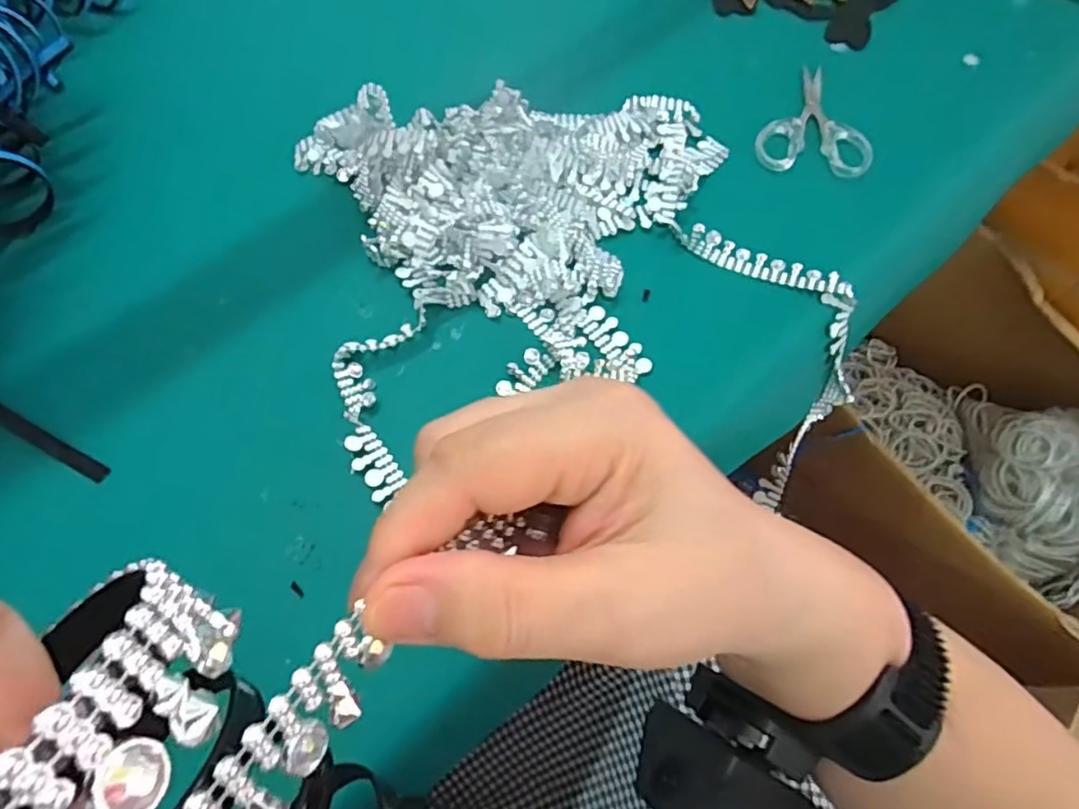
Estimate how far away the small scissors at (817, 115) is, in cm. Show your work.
Opposite edges: (754, 145), (872, 146)
Actual span across the line of sight ≈ 9.0 cm
Span in the image = √((872 - 754)² + (146 - 145)²) = 118 px
Focal length ≈ 630 px
Depth = focal length · actual span / span in the image = 630 · 9.0 / 118 = 48.1 cm
